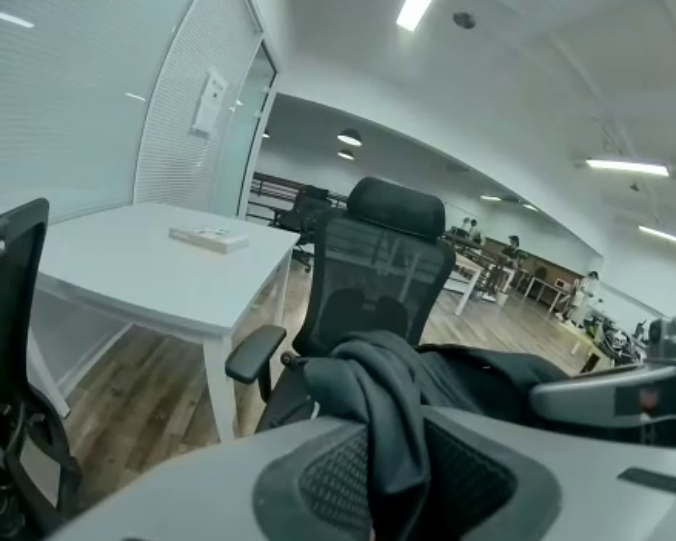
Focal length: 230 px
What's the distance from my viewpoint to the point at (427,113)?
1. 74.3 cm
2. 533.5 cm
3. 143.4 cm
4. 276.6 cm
4
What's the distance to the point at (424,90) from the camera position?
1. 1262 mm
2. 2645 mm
2
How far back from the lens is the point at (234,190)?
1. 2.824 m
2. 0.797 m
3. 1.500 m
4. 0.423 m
1
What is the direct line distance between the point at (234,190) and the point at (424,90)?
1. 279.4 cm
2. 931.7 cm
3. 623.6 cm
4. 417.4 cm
1
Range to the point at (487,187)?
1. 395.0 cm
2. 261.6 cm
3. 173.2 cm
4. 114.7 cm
1
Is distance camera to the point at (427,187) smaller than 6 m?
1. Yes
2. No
1
